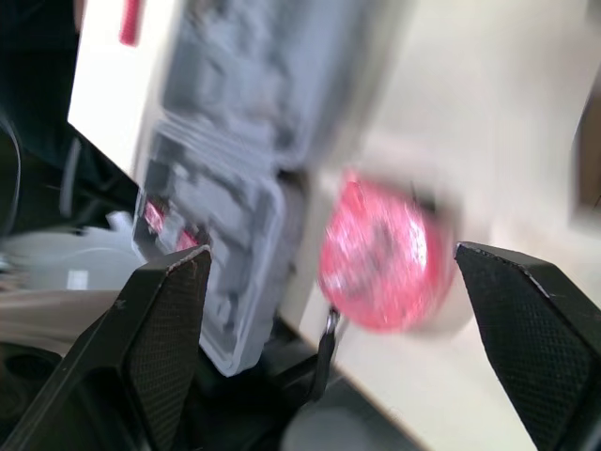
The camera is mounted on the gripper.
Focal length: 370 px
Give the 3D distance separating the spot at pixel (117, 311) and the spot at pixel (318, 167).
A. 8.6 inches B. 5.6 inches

B.

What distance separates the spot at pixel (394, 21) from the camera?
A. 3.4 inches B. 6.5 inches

B.

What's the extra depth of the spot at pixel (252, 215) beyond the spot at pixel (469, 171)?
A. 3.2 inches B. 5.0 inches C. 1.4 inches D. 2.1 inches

A.

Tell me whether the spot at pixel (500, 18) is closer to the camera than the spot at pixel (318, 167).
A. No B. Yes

B.

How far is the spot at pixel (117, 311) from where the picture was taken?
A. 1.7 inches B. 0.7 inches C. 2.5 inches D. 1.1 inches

C.

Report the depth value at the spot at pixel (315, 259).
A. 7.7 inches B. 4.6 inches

A.

